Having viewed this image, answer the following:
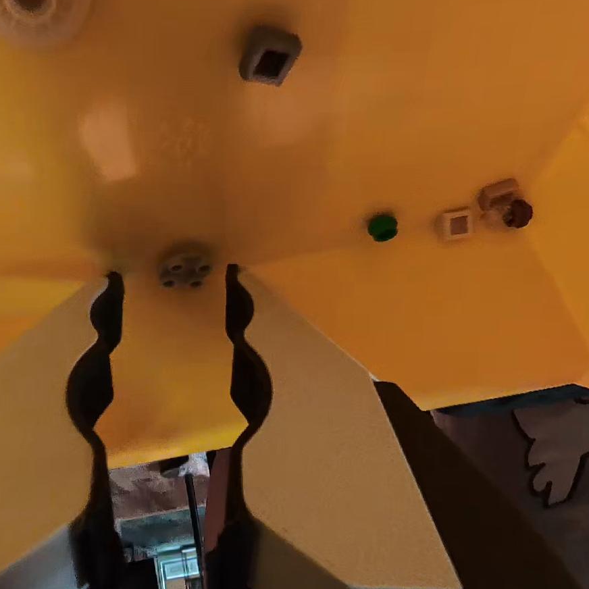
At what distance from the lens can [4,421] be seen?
78 mm

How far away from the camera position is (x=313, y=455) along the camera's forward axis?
82mm

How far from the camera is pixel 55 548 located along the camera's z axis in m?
0.062

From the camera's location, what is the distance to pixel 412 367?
15.8cm

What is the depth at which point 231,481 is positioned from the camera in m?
0.075

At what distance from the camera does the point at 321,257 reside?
16.7 cm

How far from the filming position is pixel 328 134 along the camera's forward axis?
12.4 centimetres

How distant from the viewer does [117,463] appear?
0.142 metres

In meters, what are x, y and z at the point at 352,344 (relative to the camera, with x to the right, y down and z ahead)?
(0.014, 0.015, 0.159)

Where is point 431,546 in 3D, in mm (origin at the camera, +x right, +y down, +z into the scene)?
(16, 32, 71)

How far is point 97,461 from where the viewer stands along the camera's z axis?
7.4cm
